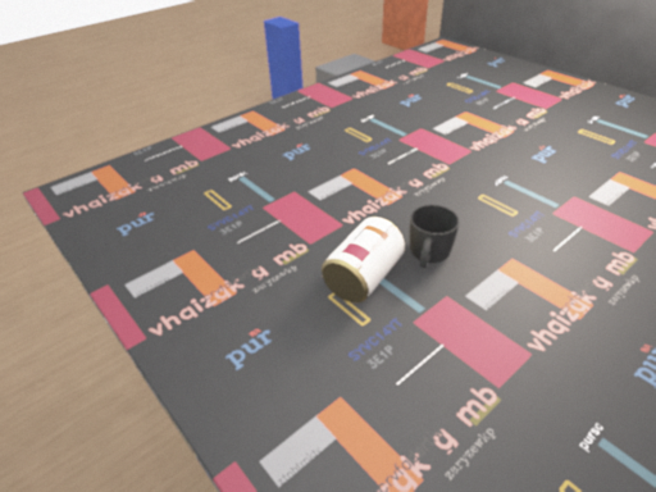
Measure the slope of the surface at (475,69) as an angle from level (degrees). 0 deg
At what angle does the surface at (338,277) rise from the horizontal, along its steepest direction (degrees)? 90 deg
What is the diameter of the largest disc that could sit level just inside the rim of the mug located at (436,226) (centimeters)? 6.6cm
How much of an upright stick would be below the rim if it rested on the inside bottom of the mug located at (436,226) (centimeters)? 5.5cm
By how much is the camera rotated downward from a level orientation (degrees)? 41 deg
